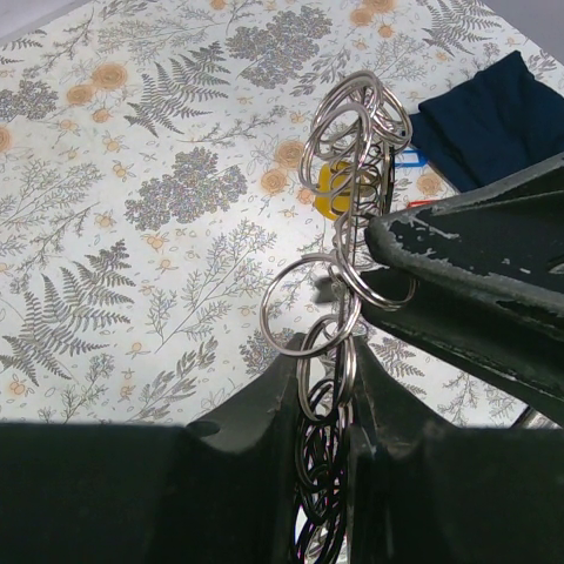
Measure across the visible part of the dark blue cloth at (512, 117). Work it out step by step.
True size ~ 16.7 cm
Edges: (432, 161), (556, 93)
Apparent size = sqrt((556 - 432)**2 + (161 - 93)**2) = 141 px
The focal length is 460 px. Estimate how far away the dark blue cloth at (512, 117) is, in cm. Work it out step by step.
Distance from the camera = focal length * true size / apparent size = 460 * 16.7 / 141 = 54.5 cm
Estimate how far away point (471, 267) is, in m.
0.085
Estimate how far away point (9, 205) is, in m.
0.465
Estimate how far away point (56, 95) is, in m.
0.515
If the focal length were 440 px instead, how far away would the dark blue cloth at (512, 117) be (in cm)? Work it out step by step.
Distance from the camera = focal length * true size / apparent size = 440 * 16.7 / 141 = 52.1 cm
